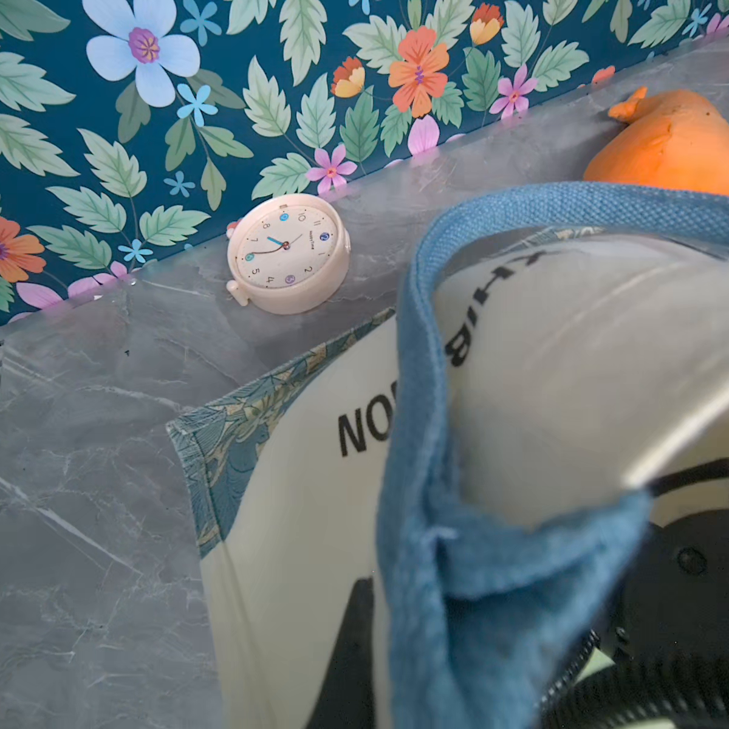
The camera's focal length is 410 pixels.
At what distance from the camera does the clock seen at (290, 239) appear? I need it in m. 0.436 meters.
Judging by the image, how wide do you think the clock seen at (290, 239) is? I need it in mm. 131 millimeters.
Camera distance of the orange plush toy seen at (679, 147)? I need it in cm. 32.8 centimeters.
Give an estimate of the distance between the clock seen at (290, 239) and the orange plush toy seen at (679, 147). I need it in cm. 35.8 centimeters.
